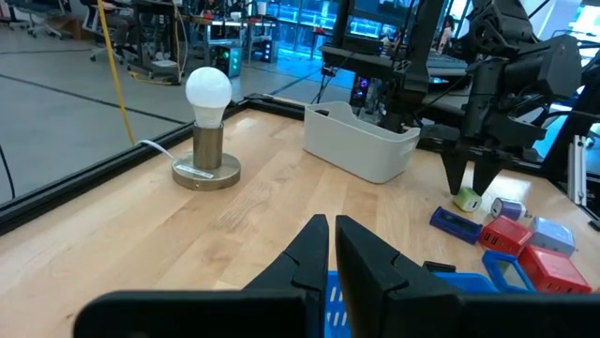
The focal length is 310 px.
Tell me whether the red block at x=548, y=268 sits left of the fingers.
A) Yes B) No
B
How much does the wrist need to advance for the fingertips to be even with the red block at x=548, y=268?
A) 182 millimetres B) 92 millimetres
A
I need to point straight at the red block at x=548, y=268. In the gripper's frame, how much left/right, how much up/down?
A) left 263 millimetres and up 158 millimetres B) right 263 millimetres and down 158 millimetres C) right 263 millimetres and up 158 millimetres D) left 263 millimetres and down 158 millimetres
B
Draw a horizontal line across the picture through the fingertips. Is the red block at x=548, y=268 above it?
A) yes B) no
B
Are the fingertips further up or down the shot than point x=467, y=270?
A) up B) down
A
